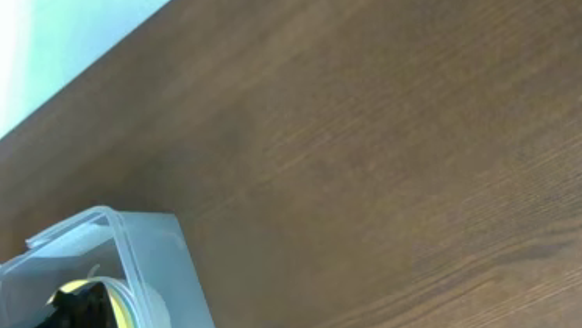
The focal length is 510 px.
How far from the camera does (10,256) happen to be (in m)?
0.69

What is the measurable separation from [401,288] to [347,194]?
0.315 feet

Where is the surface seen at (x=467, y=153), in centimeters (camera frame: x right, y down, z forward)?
(15.1, -0.8, 41.8)

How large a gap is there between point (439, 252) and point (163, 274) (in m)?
0.25

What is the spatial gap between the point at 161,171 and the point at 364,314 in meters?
0.27

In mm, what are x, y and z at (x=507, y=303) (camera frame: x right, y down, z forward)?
(175, 113, 398)

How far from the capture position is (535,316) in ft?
1.27

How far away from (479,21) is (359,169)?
17.0 cm

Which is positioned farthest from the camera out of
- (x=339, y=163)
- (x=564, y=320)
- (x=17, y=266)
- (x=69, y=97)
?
(x=69, y=97)

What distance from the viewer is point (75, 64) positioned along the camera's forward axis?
0.63 meters

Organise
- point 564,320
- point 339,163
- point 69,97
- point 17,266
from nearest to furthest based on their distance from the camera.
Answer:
point 564,320 < point 339,163 < point 17,266 < point 69,97

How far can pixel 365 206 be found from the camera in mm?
461

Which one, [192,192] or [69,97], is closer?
[192,192]

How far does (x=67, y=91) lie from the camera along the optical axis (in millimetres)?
656

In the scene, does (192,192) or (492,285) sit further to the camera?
(192,192)

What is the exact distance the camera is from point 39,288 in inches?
22.95

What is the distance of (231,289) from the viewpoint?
1.727ft

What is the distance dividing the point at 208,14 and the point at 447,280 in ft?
1.21

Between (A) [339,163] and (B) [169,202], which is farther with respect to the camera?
(B) [169,202]

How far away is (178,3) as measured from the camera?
580mm

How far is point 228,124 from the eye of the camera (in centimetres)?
53.9

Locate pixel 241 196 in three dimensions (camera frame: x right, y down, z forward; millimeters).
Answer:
(-48, 31, 527)

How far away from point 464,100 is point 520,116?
0.05 m
